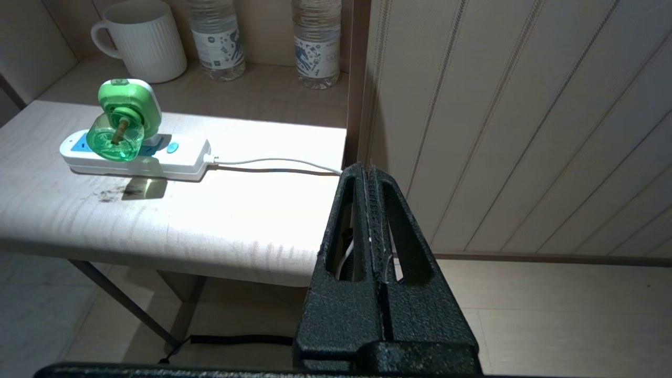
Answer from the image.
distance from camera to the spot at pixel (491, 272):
108.4 cm
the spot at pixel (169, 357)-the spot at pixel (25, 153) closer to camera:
the spot at pixel (25, 153)
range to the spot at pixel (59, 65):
51.9 cm
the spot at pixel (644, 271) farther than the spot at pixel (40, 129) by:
61.9 cm
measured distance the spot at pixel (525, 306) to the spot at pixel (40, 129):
119.3 cm
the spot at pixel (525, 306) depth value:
101.1 cm
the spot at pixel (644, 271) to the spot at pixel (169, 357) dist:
144.6 cm
